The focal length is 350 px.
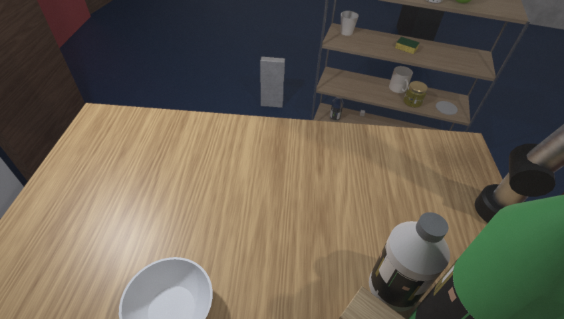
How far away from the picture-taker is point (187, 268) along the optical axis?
18.59 inches

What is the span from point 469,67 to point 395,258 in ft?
4.546

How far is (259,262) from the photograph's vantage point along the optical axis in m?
0.506

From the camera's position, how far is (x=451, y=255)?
52.5 centimetres

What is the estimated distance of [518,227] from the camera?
263 millimetres

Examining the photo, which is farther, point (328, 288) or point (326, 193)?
point (326, 193)

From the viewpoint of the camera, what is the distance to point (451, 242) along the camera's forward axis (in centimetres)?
54.1

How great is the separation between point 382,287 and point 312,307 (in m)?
0.094

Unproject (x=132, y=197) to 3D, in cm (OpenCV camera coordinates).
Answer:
(-24.4, 6.3, 57.5)

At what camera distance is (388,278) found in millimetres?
428

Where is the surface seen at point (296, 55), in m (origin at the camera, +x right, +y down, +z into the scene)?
(0.100, -0.730, 2.469)

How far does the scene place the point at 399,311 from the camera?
465 millimetres

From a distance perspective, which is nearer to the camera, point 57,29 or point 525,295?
point 525,295

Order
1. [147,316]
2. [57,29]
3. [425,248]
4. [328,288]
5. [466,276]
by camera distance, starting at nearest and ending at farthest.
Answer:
[466,276], [425,248], [147,316], [328,288], [57,29]

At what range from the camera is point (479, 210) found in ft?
1.868

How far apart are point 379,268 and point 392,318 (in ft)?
0.190

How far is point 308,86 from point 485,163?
1.642m

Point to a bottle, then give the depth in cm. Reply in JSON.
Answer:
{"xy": [410, 262], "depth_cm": 38.8}
